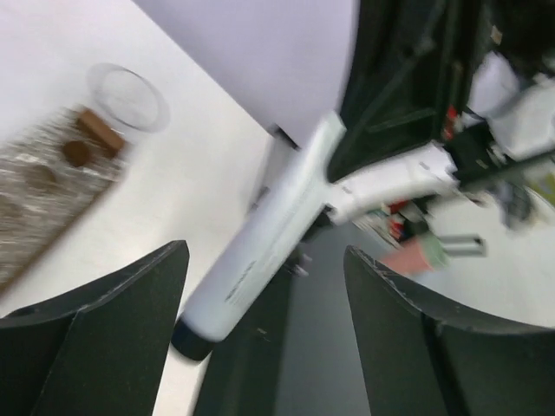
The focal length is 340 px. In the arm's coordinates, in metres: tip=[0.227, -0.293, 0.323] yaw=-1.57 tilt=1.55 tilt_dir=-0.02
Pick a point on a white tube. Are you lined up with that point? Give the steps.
White tube: at (274, 229)
Going straight down, the gripper lands at: (47, 364)
Gap right in the picture ≈ 0.018 m
Gap up in the picture ≈ 0.026 m
Picture right, in the arm's axes = (cos(yaw), sin(yaw)) = (cos(-1.57), sin(-1.57)) = (0.001, -1.000)
Picture up, in the arm's axes = (-sin(yaw), cos(yaw)) = (1.000, 0.001)
Move = gap right * picture right + gap up * picture up = 0.018 * (0.001, -1.000) + 0.026 * (1.000, 0.001) = (0.026, -0.018) m
New position = tip + move = (0.227, -0.293) + (0.026, -0.018) = (0.253, -0.311) m
Length of the move = sqrt(0.026^2 + (-0.018)^2) = 0.032 m
Lined up (within 0.02 m)? 0.032 >= 0.02, so no
